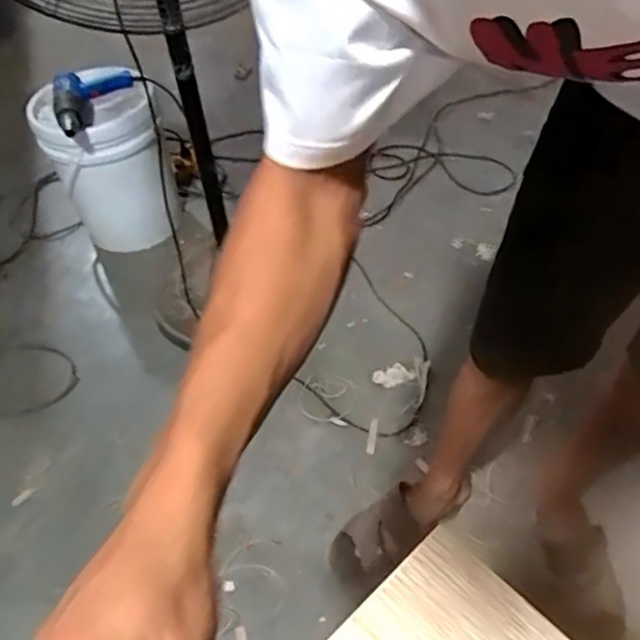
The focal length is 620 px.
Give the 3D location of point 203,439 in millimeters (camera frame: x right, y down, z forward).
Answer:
(-56, 57, 302)

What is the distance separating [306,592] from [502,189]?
46.67 inches

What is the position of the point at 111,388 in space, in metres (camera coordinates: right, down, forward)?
(-0.479, 0.157, 1.431)

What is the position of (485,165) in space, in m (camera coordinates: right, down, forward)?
(0.459, -0.431, 1.731)

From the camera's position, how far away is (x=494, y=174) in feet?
5.684

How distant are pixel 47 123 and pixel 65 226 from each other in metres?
0.430

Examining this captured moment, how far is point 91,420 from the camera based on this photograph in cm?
136.8

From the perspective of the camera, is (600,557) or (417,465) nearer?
(600,557)

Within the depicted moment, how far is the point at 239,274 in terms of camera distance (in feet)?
1.172

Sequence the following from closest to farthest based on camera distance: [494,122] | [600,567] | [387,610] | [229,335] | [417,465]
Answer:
[387,610], [229,335], [600,567], [417,465], [494,122]

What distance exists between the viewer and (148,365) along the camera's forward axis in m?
1.445

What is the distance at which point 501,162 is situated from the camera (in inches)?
68.49

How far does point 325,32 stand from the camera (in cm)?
29.9

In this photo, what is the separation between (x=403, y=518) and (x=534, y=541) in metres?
0.218

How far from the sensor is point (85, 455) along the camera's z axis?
130.2 cm

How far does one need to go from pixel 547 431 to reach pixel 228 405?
3.333 feet

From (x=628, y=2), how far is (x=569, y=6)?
21 millimetres

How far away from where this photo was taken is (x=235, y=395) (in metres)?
0.321

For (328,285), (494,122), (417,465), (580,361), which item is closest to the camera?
(328,285)

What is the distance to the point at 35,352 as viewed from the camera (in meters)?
1.533

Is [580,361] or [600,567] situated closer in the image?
[580,361]

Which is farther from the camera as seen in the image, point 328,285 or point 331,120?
point 328,285

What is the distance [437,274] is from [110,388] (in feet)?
2.910
